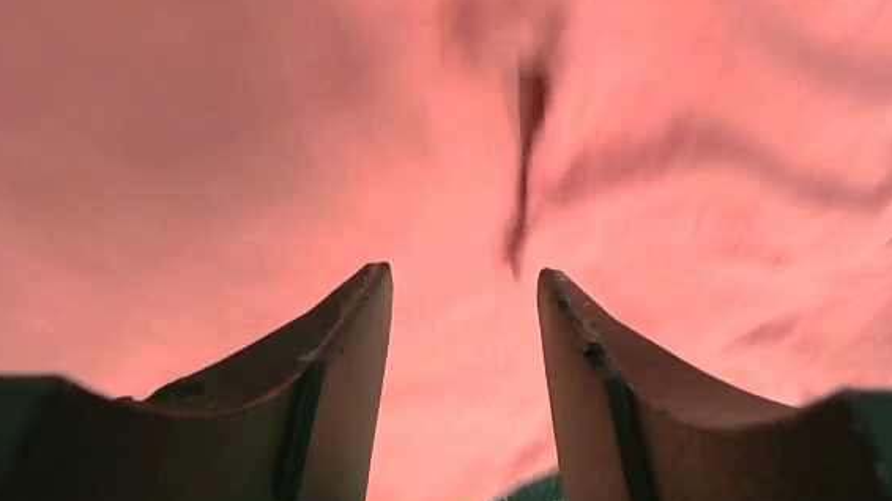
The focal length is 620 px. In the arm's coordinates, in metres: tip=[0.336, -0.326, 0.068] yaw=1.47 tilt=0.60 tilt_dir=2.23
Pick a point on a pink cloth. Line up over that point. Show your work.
Pink cloth: at (254, 32)
Going straight down, the gripper lands at: (397, 200)
Error right in the picture ≈ -0.035 m
Error up in the picture ≈ 0.054 m
Picture right, in the arm's axes = (cos(yaw), sin(yaw)) = (cos(1.47), sin(1.47)) = (0.101, 0.995)
Picture up, in the arm's axes = (-sin(yaw), cos(yaw)) = (-0.995, 0.101)
Move = error right × picture right + error up × picture up = -0.035 × (0.101, 0.995) + 0.054 × (-0.995, 0.101) = (-0.057, -0.029) m
New position = tip + move = (0.336, -0.326) + (-0.057, -0.029) = (0.279, -0.355) m
Distance to move = √((-0.057)² + (-0.029)²) = 0.064 m
Lined up already (within 0.02 m)? 0.064 ≥ 0.02, so no
